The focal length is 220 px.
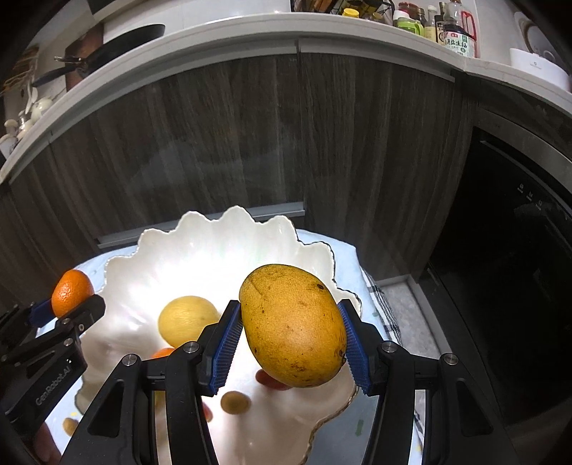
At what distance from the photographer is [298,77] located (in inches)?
11.50

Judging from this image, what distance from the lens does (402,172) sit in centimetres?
43.8

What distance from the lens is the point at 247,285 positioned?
119 mm

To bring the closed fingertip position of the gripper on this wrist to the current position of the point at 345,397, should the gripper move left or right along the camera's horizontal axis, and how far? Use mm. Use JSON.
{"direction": "right", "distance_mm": 33}

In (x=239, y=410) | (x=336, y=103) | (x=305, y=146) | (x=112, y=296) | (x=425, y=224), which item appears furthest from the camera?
(x=425, y=224)

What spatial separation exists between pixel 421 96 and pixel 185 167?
503 millimetres

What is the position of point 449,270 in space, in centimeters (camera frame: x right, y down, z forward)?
(46.5, 7.1, 51.1)

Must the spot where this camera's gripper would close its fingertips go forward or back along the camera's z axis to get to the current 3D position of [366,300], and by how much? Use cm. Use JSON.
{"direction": "forward", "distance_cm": 8.8}

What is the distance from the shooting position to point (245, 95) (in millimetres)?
306

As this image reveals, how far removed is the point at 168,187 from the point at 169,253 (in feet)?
0.732

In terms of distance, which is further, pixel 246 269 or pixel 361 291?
pixel 246 269

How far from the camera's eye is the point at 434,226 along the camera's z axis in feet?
1.760

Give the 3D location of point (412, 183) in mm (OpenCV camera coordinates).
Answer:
(300, -152, 460)

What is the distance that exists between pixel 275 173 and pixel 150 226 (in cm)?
32.1

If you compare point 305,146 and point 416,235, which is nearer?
point 305,146

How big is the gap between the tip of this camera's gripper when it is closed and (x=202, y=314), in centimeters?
8.8

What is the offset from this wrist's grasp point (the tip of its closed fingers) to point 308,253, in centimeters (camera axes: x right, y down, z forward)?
(1.8, -2.9, 8.0)

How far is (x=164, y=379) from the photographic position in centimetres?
6.0

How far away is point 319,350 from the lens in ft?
0.271

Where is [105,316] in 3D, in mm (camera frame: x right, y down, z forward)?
(-210, 80, 178)

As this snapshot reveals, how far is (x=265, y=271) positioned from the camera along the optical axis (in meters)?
0.120

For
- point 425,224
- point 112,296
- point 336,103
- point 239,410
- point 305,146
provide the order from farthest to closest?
1. point 425,224
2. point 305,146
3. point 336,103
4. point 112,296
5. point 239,410

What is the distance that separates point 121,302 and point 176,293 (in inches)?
2.97

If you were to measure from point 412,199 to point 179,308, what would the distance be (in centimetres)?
54.8

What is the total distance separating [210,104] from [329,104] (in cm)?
20.9

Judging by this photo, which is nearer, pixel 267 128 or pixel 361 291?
pixel 361 291

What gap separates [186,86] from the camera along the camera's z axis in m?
0.273
